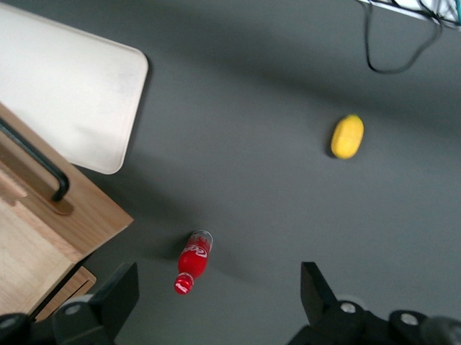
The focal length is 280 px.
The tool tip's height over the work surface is 17.6 inches.
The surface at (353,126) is 1.8 inches above the work surface.
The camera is 23.3 inches above the work surface.
